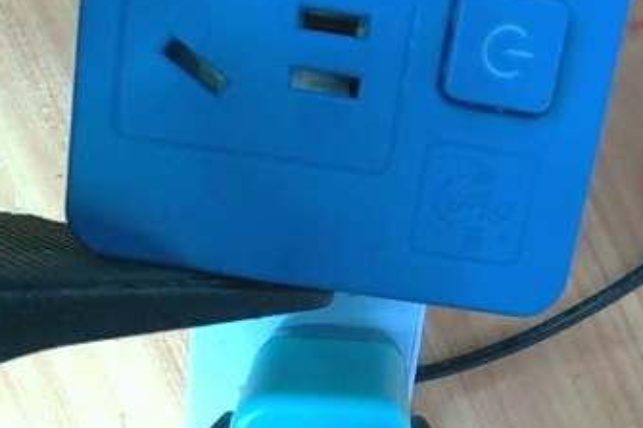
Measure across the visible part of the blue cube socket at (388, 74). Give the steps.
Real size ≈ 5.8 cm
Edges: (77, 49), (608, 93)
Size in pixels = sqrt((608 - 77)^2 + (93 - 49)^2) = 533 px
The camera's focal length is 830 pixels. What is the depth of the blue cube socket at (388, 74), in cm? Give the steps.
Depth = focal length * real size / size in pixels = 830 * 5.8 / 533 = 9.0 cm
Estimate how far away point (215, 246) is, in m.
0.096
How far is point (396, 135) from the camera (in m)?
0.092
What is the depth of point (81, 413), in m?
0.222
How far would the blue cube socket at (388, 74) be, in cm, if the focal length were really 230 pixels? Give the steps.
Depth = focal length * real size / size in pixels = 230 * 5.8 / 533 = 2.5 cm
